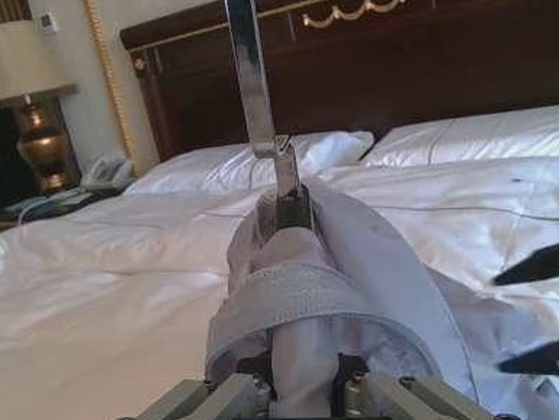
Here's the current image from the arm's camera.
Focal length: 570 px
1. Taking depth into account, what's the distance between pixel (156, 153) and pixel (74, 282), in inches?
55.4
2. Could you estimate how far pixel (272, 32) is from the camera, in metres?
2.036
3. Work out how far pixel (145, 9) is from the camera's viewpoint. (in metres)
2.332
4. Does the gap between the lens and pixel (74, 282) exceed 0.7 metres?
Yep
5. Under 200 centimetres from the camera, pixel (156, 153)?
Nope
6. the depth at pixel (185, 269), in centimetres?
111.8
